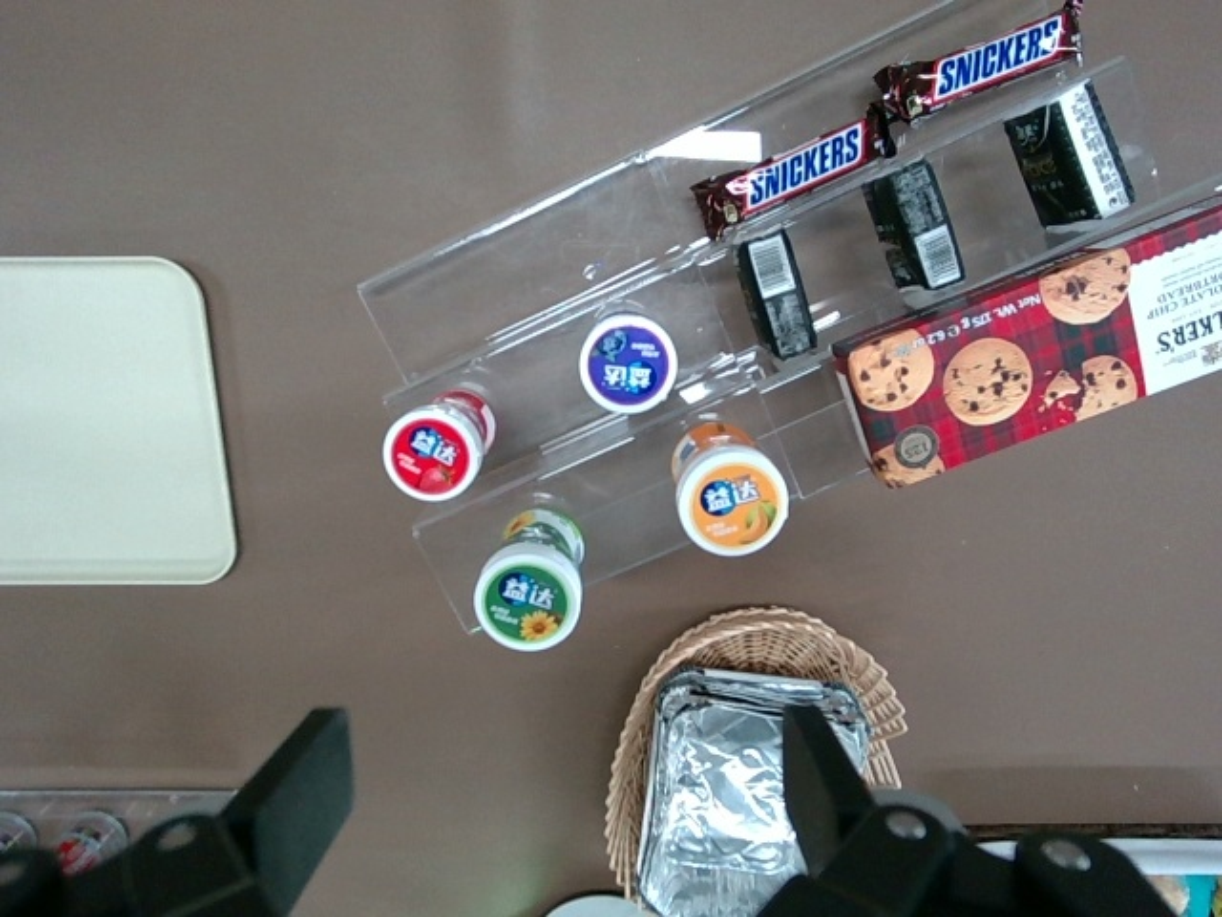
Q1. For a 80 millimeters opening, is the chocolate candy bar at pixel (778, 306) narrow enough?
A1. yes

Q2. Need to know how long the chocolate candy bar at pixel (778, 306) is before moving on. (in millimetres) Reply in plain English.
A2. Approximately 70 millimeters.

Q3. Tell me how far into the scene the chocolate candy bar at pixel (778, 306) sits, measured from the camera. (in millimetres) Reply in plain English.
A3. Depth: 444 millimeters.

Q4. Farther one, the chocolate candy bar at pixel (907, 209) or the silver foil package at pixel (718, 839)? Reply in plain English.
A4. The silver foil package is more distant.

